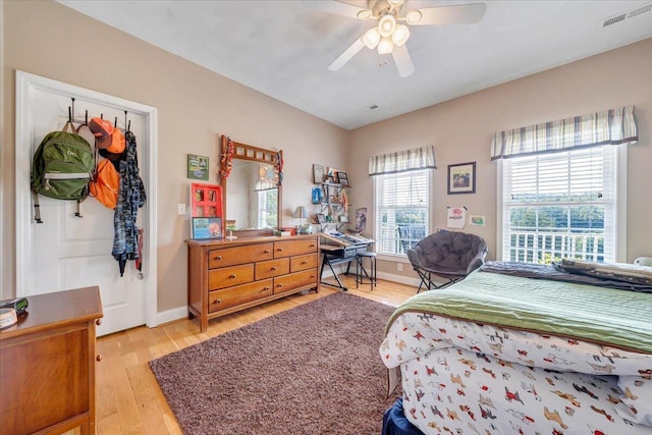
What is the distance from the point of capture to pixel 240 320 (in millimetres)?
2547

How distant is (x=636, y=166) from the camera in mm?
2262

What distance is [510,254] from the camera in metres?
2.98

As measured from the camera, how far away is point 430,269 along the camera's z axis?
3.03 meters

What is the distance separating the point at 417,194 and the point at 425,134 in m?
0.91

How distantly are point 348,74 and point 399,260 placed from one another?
283 centimetres

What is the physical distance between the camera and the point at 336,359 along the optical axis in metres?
1.87

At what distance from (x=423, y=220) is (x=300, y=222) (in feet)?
6.38

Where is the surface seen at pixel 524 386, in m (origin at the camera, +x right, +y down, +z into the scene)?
(0.60, 0.51, 0.73)

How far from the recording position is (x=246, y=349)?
1982 millimetres

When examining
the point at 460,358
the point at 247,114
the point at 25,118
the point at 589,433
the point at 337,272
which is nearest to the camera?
the point at 589,433

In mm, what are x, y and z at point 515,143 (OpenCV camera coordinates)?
(2253, -882, 2861)

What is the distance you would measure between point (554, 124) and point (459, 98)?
116 centimetres

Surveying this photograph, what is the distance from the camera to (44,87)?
1872 mm

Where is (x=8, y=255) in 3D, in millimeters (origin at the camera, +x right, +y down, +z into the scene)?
(-2315, 275, 1760)

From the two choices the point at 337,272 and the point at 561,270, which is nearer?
the point at 561,270

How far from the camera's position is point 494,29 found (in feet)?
6.96

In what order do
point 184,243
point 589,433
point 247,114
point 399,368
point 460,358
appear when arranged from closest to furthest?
point 589,433 < point 460,358 < point 399,368 < point 184,243 < point 247,114

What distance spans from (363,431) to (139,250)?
7.77 feet

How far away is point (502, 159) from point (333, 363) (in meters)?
3.04

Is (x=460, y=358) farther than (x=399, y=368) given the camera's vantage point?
No

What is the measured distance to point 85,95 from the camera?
79.6 inches
